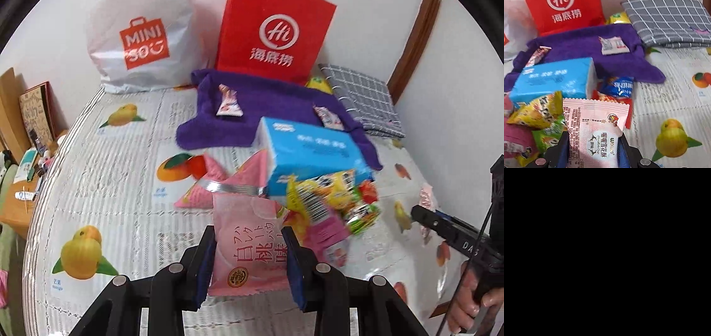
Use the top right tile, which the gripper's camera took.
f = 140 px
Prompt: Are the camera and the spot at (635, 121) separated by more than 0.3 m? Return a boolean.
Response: false

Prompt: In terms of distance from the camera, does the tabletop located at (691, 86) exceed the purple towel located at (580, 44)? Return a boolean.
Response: false

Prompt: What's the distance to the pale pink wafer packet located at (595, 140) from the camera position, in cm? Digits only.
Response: 9.6

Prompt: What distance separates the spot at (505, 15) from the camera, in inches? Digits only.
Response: 12.6

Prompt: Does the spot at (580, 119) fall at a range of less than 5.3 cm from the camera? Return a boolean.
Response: false

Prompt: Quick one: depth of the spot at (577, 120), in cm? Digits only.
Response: 10.1

